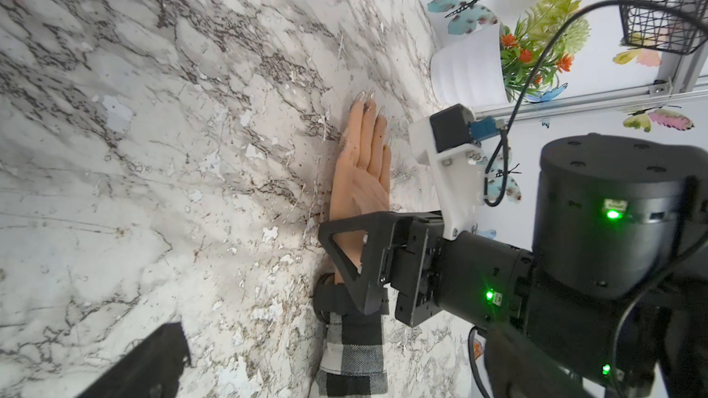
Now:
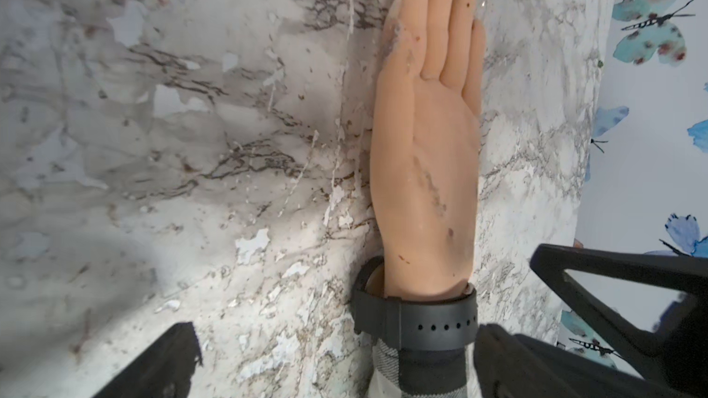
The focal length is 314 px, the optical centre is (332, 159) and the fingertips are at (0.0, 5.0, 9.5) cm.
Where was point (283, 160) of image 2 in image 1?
[289, 193]
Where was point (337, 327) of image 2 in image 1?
[303, 312]
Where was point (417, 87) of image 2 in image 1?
[354, 169]
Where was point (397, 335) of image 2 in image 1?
[342, 307]
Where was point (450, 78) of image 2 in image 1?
[372, 170]
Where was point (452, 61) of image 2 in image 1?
[373, 161]
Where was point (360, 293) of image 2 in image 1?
[320, 285]
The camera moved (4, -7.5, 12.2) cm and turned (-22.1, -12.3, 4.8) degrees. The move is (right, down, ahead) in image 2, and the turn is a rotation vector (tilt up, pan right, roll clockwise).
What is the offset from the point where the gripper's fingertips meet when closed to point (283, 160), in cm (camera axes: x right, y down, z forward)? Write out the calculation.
Match in image 1: (289, 193)
Lens distortion: small
Without the rotation = (289, 193) rotated by (22.1, 12.3, -4.8) degrees = (355, 70)
Parallax in y = 70 − 160 = -90 px
Pixels from centre = 70 − 159 = -89 px
Depth = (focal length × move down − pixels from centre × move ahead) ÷ parallax = (314 × (-7.5) − (-89) × 12.2) ÷ (-90) = (-2355 − (-1085.8)) ÷ (-90) = -1269.2 ÷ (-90) = 14.1 cm
Right of the camera = (x − centre x) × depth ÷ focal length = (283 − 332) × 14.1 ÷ 314 = -2.2 cm
Down from the camera = (y − centre y) × depth ÷ focal length = (160 − 159) × 14.1 ÷ 314 = 0.0 cm
From the fingertips = (right, down, depth) − fingertips = (-2.2, 0.0, 14.1) − (0.0, 5.0, 9.5) = (-2.2, -5.0, 4.6) cm
Between the fingers? no
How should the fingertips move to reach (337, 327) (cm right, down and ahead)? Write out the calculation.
Match in image 1: (303, 312)
Lens distortion: small
Without the rotation = (303, 312) rotated by (22.1, 12.3, -4.8) degrees = (378, 179)
Parallax in y = 179 − 327 = -148 px
Pixels from centre = 179 − 159 = 20 px
Depth = (focal length × move down − pixels from centre × move ahead) ÷ parallax = (314 × (-7.5) − 20 × 12.2) ÷ (-148) = (-2355 − 244) ÷ (-148) = -2599 ÷ (-148) = 17.6 cm
Right of the camera ≈ 0.3 cm
Down from the camera ≈ 8.8 cm
From the fingertips = (right, down, depth) − fingertips = (0.3, 8.8, 17.6) − (0.0, 5.0, 9.5) = (0.3, 3.8, 8.1) cm
Between the fingers? no
